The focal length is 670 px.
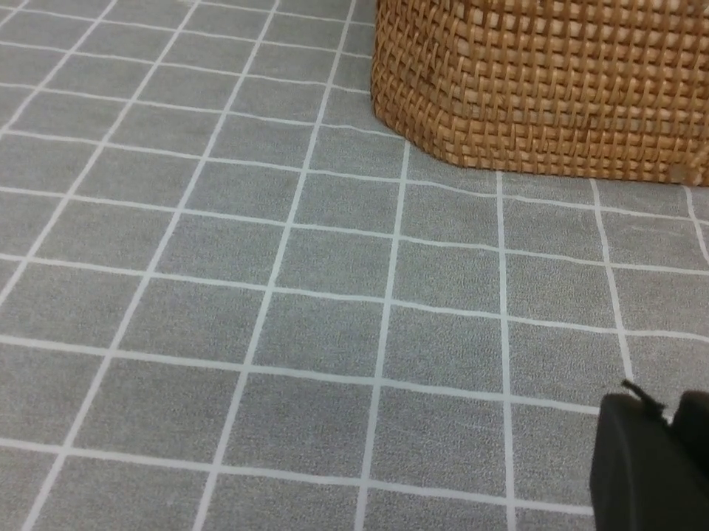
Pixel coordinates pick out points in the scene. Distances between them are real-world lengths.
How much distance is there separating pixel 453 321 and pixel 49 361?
14.9cm

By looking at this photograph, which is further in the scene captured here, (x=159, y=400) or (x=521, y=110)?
(x=521, y=110)

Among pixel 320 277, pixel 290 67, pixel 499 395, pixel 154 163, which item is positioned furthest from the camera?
pixel 290 67

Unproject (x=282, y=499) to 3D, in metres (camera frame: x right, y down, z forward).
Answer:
(-0.023, 0.074, 0.212)

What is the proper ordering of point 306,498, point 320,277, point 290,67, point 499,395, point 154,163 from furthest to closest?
point 290,67
point 154,163
point 320,277
point 499,395
point 306,498

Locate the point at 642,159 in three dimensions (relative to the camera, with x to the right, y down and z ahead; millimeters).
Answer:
(141, -52, 319)

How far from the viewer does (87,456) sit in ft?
0.720

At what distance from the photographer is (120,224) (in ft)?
0.959

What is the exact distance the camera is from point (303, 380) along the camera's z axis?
24.2 centimetres

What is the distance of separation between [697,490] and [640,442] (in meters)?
0.012

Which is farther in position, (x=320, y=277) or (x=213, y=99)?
(x=213, y=99)

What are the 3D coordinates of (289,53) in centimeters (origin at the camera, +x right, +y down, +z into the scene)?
(-3.7, -12.4, 39.5)

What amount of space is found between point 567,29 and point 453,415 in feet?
0.551

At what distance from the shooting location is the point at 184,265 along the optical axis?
278 millimetres

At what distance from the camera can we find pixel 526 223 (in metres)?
0.306

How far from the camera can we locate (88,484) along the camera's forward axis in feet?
0.698

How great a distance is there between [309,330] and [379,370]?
0.032 meters

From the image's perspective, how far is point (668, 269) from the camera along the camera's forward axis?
28.9 centimetres

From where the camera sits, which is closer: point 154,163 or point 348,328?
point 348,328

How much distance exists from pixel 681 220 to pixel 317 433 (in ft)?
0.675

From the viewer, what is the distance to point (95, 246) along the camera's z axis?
283 mm

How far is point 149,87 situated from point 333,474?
0.240 m

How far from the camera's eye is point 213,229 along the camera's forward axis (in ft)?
0.961
